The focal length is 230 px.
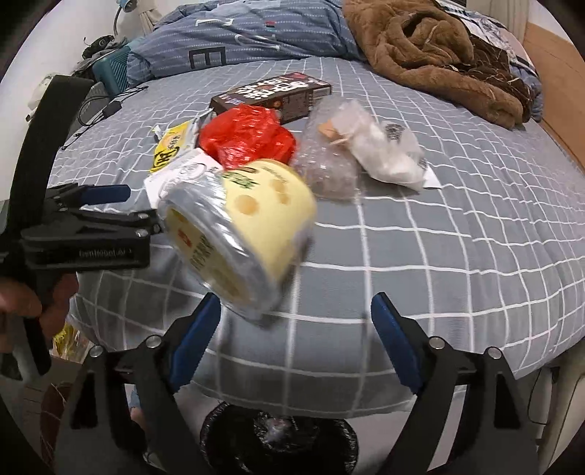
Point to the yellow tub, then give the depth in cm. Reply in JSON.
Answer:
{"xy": [241, 234], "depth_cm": 9.2}

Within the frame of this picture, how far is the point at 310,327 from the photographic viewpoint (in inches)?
5.33

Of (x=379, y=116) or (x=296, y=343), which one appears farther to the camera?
(x=379, y=116)

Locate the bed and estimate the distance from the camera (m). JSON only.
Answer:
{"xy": [457, 219], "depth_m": 0.183}

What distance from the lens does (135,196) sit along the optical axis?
0.21m

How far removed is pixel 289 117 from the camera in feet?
0.88

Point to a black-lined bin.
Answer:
(278,435)

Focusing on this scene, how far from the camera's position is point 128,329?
5.50 inches

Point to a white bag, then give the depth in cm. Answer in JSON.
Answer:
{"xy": [388, 154], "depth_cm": 18.0}

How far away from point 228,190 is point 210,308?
5.7 cm

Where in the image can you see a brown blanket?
(439, 55)

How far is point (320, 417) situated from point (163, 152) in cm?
33.2

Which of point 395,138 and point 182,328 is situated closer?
point 182,328

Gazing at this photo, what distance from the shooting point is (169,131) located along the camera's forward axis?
26.6 centimetres

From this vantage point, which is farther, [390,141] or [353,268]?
[390,141]

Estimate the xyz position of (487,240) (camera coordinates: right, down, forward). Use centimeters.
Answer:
(19.5, 0.2, 17.1)

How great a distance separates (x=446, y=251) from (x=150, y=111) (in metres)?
0.61

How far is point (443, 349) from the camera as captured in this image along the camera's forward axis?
66 mm

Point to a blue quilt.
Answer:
(238, 40)

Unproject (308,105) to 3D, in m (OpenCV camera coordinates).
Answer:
(0.014, -0.181, 0.269)

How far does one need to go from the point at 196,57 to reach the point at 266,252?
89.6cm

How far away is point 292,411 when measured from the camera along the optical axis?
13.0 centimetres

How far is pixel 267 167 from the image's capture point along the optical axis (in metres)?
0.12
